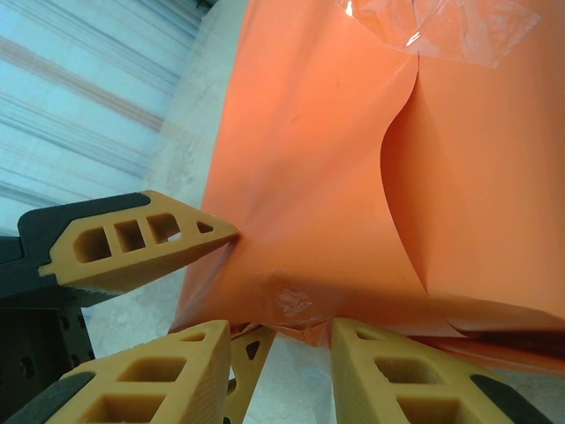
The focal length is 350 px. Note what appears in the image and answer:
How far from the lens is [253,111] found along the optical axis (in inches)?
6.43

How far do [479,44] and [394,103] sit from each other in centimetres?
2.1

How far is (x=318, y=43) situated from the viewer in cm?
12.7

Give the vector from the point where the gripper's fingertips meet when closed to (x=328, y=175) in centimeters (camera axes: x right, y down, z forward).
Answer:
(1.3, -4.3, 0.2)

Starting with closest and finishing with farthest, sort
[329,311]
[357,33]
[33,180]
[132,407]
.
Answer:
1. [132,407]
2. [329,311]
3. [357,33]
4. [33,180]

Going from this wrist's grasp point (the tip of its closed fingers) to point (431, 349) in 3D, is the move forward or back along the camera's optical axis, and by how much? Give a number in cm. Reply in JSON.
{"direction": "back", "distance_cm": 2.1}

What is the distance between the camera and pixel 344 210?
0.080 meters

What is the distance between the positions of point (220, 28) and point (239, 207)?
0.547 meters

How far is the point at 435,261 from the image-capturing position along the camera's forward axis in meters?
0.069

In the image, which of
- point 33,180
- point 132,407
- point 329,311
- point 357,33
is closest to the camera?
point 132,407

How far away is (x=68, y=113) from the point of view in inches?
25.01

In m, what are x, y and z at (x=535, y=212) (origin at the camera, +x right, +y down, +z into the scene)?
(0.046, 0.000, 0.062)

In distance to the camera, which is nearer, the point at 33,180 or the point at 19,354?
the point at 19,354

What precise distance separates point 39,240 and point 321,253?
8.6 centimetres

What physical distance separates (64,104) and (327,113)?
68.2 cm

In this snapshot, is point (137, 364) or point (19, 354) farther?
point (19, 354)

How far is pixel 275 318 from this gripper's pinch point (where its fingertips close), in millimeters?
10

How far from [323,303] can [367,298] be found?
0.014 metres

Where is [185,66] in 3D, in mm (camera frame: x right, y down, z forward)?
(-192, -291, 703)

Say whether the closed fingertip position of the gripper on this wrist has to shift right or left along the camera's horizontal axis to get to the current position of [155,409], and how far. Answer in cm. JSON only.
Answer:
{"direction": "left", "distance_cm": 2.2}

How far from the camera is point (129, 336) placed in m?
0.414

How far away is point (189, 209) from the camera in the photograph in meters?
0.131

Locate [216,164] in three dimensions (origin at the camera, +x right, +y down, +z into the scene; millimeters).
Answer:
(-34, -24, 184)

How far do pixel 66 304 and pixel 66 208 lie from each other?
43 millimetres

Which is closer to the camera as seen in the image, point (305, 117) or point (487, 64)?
point (487, 64)

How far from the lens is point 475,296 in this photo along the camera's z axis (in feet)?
0.199

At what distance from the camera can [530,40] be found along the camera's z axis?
0.070 m
